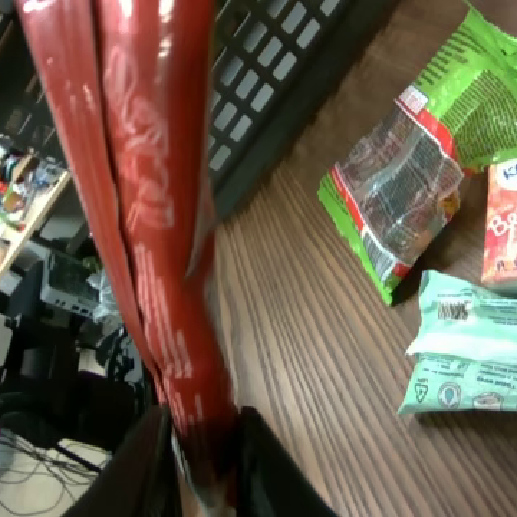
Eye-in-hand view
the snack bag at <500, 102> distance from fingertips ... 250 millimetres
